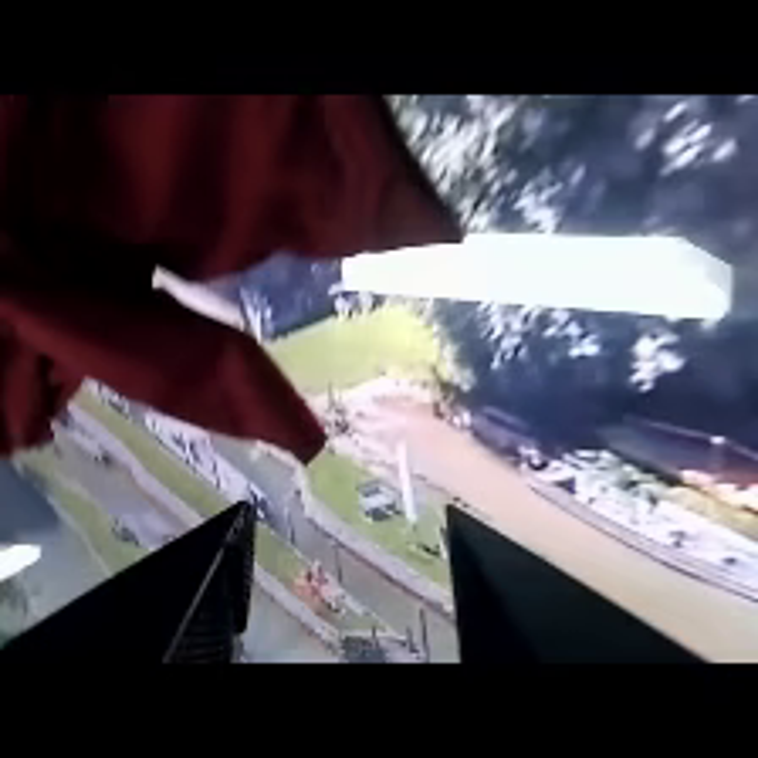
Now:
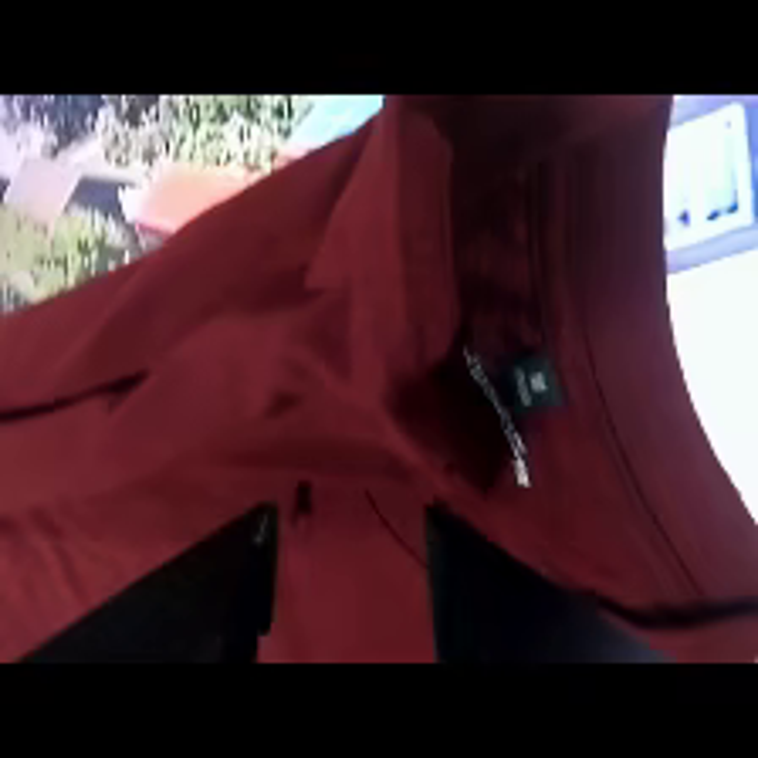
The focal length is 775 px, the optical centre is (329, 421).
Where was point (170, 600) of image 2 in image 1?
on the gripper
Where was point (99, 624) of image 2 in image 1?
on the gripper
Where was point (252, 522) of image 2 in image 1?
on the gripper
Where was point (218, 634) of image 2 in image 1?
on the gripper
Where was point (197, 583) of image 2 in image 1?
on the gripper
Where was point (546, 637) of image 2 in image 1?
on the gripper
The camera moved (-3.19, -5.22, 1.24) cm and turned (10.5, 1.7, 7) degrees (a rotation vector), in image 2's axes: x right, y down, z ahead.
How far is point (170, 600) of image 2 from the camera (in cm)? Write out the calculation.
In image 1: it moves with the camera, so can't triangulate
Depth ≈ 11.5 cm
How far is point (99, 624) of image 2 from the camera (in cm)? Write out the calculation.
In image 1: it moves with the camera, so can't triangulate
Depth ≈ 10.9 cm
